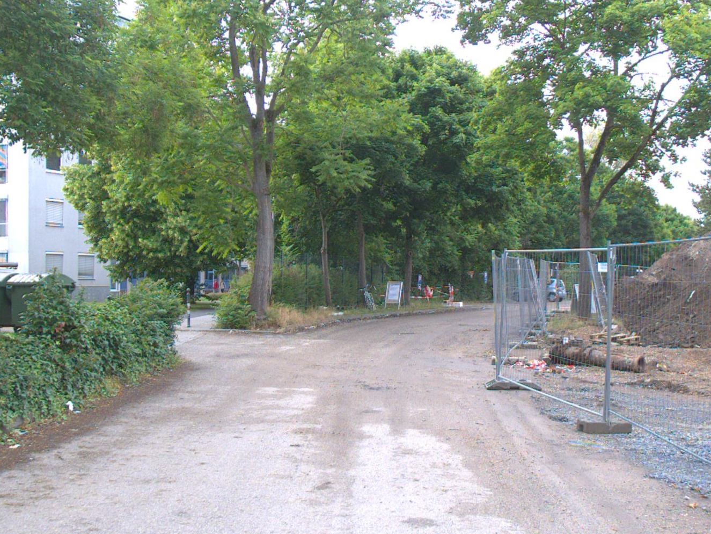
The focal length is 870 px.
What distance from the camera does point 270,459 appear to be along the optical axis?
294 inches

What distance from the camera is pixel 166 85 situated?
41.9 feet

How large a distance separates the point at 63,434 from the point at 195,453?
60.3 inches

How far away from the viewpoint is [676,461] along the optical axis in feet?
25.3

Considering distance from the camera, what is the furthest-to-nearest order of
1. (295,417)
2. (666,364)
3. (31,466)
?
(666,364)
(295,417)
(31,466)

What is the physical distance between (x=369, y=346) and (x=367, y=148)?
984 cm

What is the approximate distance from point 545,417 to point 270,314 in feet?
47.7

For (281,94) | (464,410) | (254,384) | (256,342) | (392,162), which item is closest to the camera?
(464,410)

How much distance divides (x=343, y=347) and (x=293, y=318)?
6005 mm

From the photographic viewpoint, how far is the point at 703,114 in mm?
22733

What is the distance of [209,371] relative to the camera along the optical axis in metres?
14.1

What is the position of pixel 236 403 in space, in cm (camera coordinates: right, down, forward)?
(-145, 159, 1057)

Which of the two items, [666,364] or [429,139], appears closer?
[666,364]

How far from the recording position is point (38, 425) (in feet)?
28.1

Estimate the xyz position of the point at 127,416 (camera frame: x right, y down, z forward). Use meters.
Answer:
(-2.45, 1.54, 9.35)

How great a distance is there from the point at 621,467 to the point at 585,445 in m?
0.92

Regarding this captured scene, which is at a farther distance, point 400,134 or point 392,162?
point 392,162

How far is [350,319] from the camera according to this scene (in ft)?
93.4

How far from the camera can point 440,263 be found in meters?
54.6

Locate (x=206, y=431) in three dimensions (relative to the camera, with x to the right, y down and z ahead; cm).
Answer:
(-149, 156, 867)

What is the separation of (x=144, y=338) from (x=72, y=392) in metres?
3.43

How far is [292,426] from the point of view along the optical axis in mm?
9068

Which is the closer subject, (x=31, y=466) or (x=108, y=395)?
(x=31, y=466)
